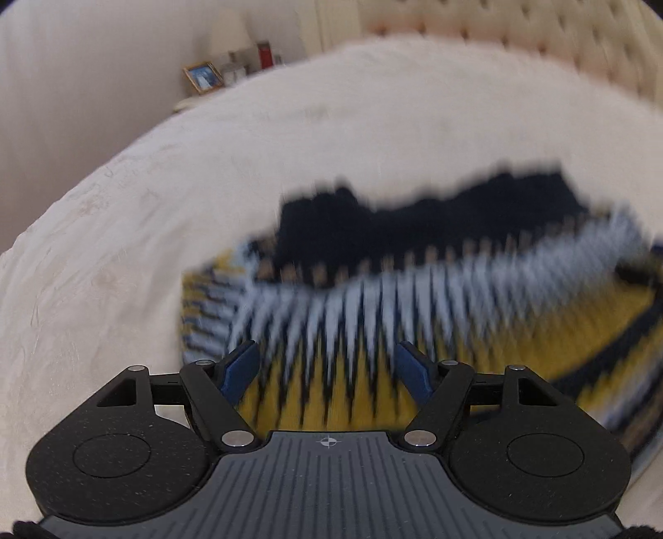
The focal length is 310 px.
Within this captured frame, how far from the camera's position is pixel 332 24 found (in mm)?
951

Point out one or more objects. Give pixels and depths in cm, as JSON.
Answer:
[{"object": "knitted sweater", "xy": [415, 299], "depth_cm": 18.3}, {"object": "cream bedspread", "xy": [124, 270], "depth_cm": 23.4}]

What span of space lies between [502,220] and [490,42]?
107.7 cm

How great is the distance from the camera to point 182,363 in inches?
6.69

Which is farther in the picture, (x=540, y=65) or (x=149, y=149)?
(x=540, y=65)

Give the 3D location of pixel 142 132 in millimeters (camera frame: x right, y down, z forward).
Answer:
(-771, -621, 1025)

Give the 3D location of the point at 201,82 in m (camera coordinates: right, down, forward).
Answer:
(-0.570, -0.898, 1.118)

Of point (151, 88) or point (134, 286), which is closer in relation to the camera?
point (134, 286)

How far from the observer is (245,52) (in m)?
1.112

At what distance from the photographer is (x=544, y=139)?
35.3cm

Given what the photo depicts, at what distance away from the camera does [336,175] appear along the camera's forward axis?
0.971 feet

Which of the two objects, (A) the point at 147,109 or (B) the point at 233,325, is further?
(A) the point at 147,109

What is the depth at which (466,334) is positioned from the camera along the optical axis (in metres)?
0.164

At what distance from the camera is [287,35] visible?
1.067 m

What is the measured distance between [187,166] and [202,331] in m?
0.269

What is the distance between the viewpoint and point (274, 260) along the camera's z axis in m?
0.210

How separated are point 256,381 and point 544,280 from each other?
0.646 ft

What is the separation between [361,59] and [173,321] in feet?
2.793
